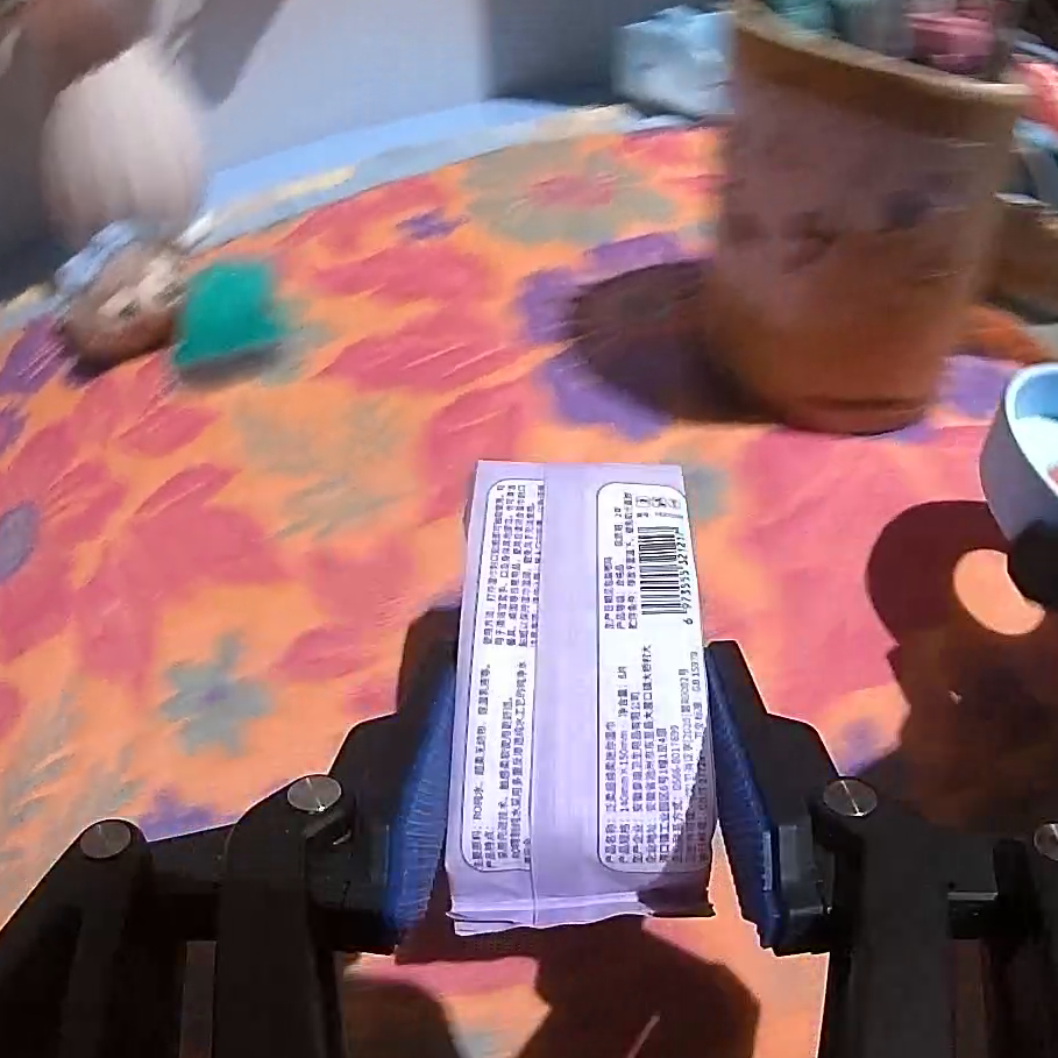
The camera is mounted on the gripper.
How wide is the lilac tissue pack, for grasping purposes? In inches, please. about 1.5 inches
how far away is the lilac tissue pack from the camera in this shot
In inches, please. about 3.8 inches
